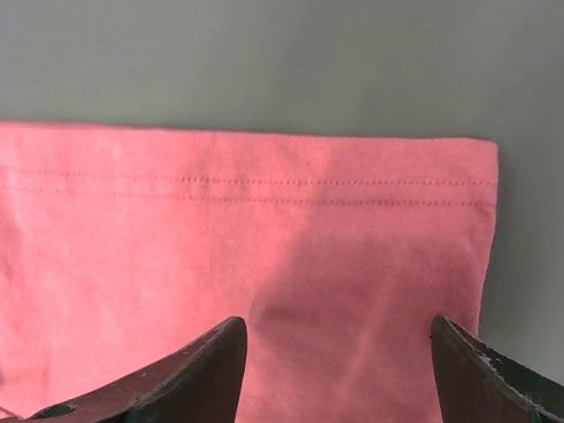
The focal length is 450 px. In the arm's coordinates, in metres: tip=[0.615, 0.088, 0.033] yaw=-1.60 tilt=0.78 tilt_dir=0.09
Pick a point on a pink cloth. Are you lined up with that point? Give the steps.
Pink cloth: pixel (130, 238)
Spot straight below the gripper: (340, 323)
Gap right in the image ≈ -0.077 m
Gap up in the image ≈ 0.028 m
Image right, in the arm's axes = (cos(yaw), sin(yaw)) = (cos(-1.60), sin(-1.60)) = (-0.029, -1.000)
Image up, in the arm's axes = (-sin(yaw), cos(yaw)) = (1.000, -0.029)
Move = gap right × image right + gap up × image up = -0.077 × (-0.029, -1.000) + 0.028 × (1.000, -0.029) = (0.030, 0.076) m
Goal = tip + move = (0.615, 0.088) + (0.030, 0.076) = (0.645, 0.164) m
Distance to move = √(0.030² + 0.076²) = 0.082 m
Lined up (within 0.02 m)? 0.082 ≥ 0.02, so no
